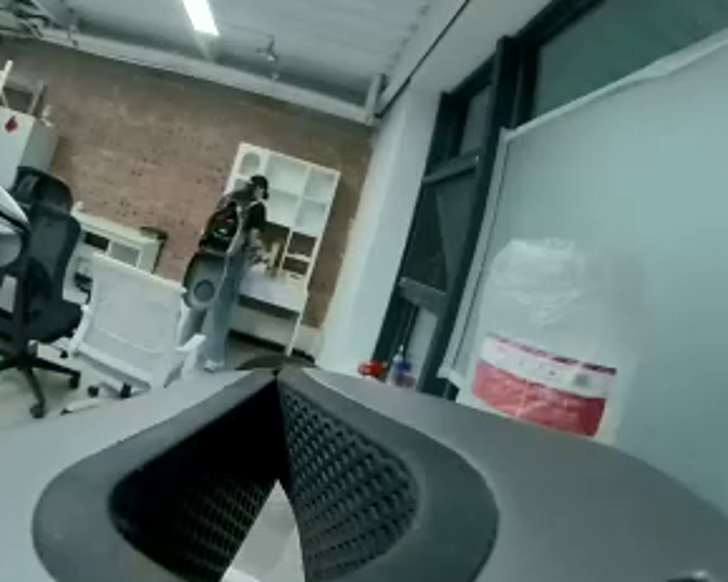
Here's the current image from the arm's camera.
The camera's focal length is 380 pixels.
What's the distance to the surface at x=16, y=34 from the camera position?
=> Approx. 8.7 ft
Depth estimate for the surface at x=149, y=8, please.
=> Approx. 8.2 ft
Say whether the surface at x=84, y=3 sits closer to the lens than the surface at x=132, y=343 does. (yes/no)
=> No
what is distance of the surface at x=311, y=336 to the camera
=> Approx. 13.3 ft
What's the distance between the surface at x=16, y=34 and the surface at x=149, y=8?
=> Approx. 7.3 ft
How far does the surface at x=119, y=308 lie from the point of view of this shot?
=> Approx. 5.0 ft
